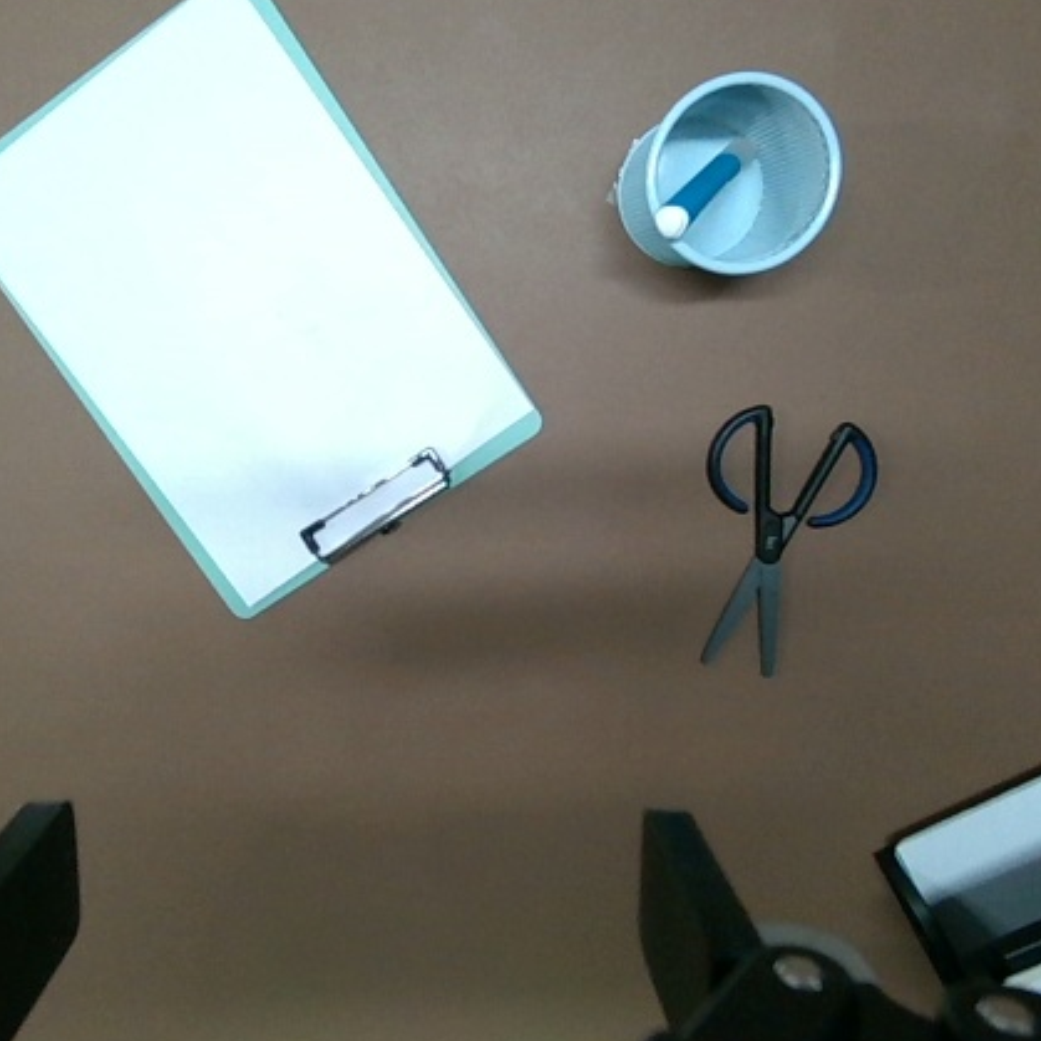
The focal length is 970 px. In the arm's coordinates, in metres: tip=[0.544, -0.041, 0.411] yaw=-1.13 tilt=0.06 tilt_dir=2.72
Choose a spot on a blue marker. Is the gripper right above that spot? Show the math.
Blue marker: at (677, 204)
Where the gripper would land: (437, 479)
Offset right in the picture: about 0.121 m
Offset up in the picture: about 0.145 m
Picture right, in the arm's axes = (cos(yaw), sin(yaw)) = (cos(-1.13), sin(-1.13)) = (0.427, -0.904)
Picture up, in the arm's axes = (-sin(yaw), cos(yaw)) = (0.904, 0.427)
Move = offset right * picture right + offset up * picture up = 0.121 * (0.427, -0.904) + 0.145 * (0.904, 0.427) = (0.183, -0.047) m
Goal = tip + move = (0.544, -0.041) + (0.183, -0.047) = (0.727, -0.088) m
Length of the move = sqrt(0.183^2 + (-0.047)^2) = 0.189 m
Lined up (within 0.02 m)? 0.189 >= 0.02, so no
